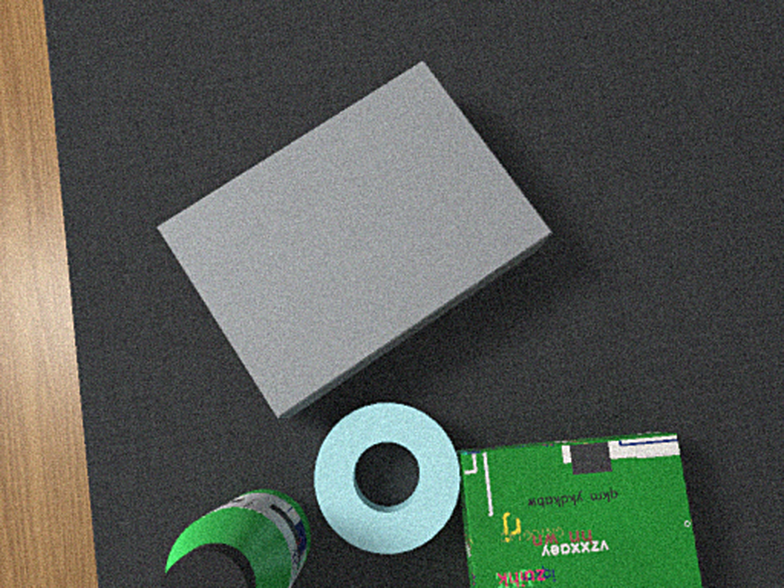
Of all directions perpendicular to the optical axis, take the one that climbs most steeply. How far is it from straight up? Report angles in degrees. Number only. 79
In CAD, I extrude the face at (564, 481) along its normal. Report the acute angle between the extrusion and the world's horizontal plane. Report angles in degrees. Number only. 90
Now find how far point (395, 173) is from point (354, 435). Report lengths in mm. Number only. 126
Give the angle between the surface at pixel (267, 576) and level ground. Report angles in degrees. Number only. 63
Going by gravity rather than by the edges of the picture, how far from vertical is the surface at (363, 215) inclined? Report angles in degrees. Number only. 90
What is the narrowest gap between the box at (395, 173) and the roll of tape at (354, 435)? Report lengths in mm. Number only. 16
